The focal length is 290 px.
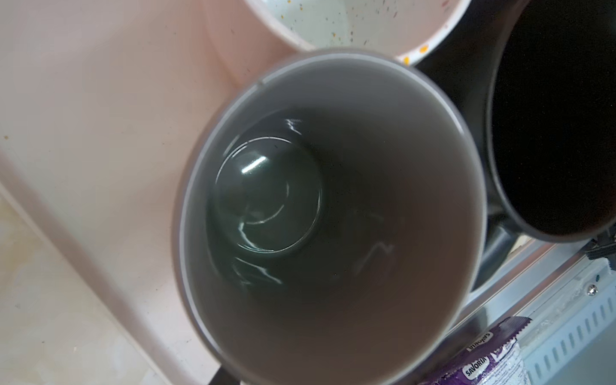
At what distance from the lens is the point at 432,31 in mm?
98

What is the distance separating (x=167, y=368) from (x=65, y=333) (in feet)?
0.189

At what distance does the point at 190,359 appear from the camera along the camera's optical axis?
0.556 feet

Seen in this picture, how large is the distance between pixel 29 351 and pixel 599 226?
272mm

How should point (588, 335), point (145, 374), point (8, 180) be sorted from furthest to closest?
point (588, 335), point (145, 374), point (8, 180)

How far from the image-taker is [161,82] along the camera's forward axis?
154mm

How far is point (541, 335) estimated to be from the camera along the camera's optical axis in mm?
260

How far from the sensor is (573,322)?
0.271 meters

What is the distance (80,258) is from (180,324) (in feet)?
0.211

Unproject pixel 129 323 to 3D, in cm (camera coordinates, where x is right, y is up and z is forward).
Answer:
(-10.3, -7.1, 15.8)

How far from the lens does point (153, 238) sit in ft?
0.519

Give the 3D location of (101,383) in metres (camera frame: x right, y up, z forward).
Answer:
(-0.119, -0.103, 0.156)

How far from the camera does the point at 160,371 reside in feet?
0.541

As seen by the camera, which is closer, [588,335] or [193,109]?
[193,109]

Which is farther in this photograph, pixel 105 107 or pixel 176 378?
pixel 176 378

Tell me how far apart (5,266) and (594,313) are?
1.491 ft

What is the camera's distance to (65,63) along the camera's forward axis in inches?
5.55

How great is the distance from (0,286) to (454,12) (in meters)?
0.232

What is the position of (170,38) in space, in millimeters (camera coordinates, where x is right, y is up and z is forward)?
(-73, 76, 155)

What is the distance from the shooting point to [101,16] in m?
0.144

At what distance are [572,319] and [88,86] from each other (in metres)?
0.410

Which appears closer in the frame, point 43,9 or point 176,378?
point 43,9

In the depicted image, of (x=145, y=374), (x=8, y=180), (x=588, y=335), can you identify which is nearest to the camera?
(x=8, y=180)
